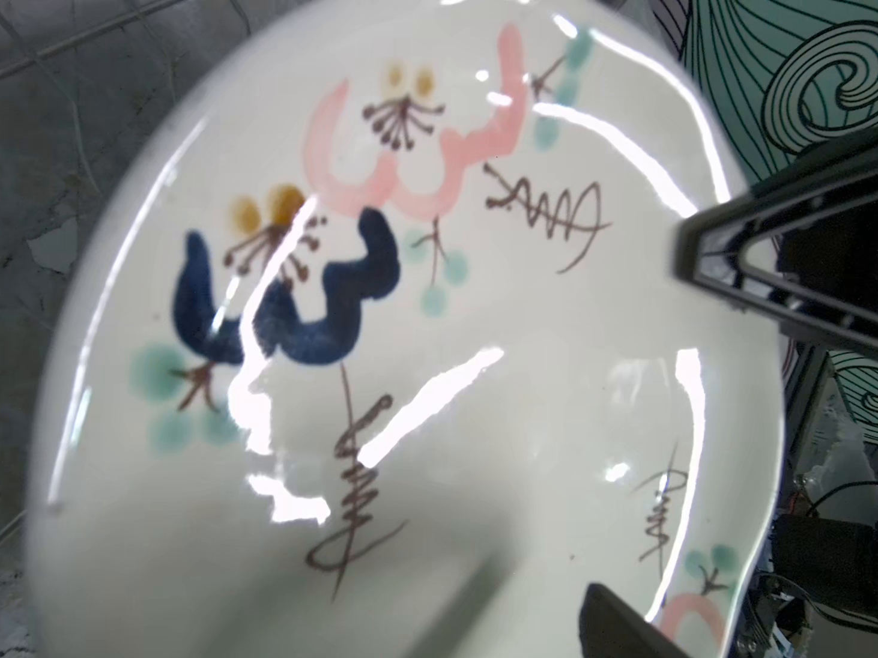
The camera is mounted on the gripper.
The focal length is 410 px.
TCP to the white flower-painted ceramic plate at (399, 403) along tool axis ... 1 inch
